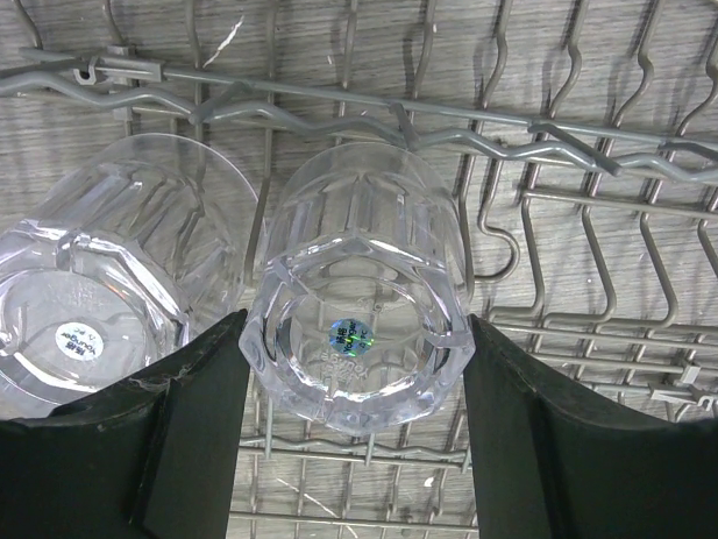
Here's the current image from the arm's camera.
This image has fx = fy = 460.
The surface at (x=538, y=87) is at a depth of 7.4 inches.
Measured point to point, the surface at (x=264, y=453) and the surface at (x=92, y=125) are 7.7 inches apart.
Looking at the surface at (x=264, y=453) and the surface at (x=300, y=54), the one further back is the surface at (x=264, y=453).
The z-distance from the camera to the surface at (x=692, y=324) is 9.5 inches.
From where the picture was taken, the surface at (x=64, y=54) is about 7.0 inches away.
